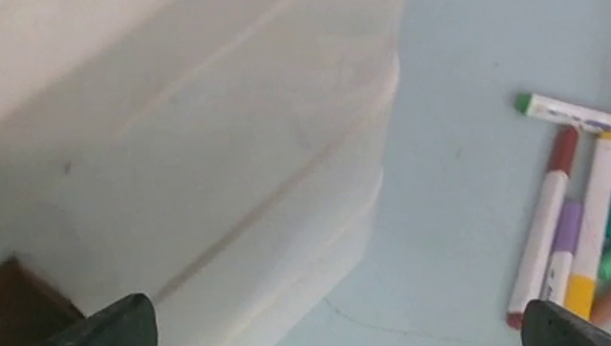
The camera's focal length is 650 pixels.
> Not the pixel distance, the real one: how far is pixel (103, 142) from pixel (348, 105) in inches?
3.7
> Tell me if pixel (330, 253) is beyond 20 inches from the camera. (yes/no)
No.
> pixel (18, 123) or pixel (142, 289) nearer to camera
pixel (18, 123)
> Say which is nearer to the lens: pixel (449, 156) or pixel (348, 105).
pixel (348, 105)
